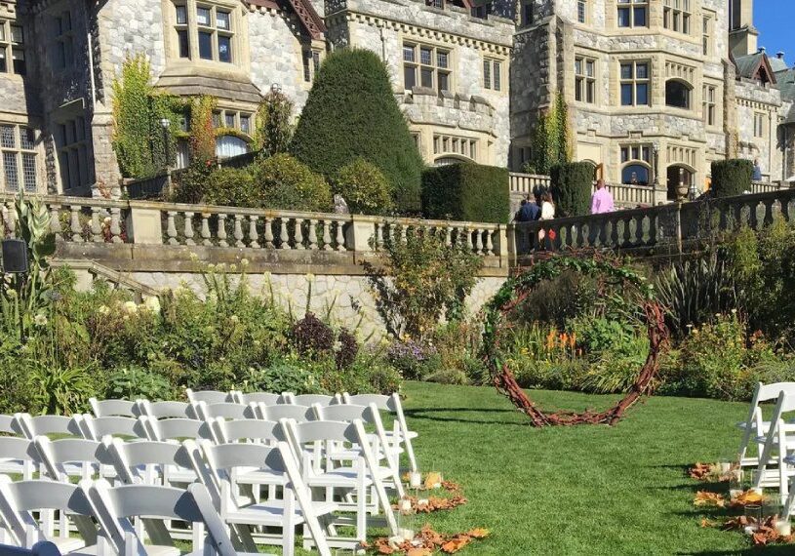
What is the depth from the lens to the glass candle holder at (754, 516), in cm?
492.2
